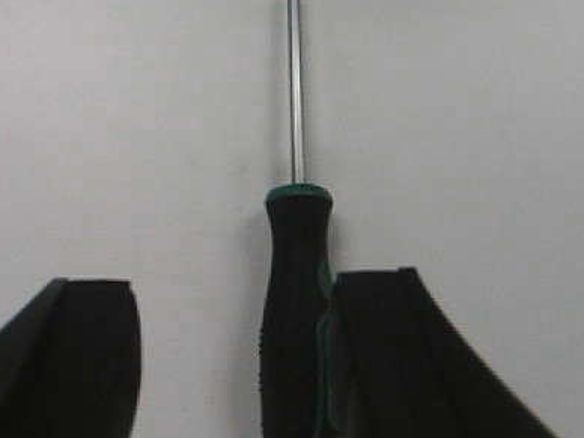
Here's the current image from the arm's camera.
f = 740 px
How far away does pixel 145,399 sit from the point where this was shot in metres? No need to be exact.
0.28
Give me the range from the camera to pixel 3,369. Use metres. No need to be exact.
0.08
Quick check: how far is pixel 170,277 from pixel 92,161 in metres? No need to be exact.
0.06
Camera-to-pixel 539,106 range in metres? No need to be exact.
0.33
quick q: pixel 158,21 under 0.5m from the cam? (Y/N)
Y
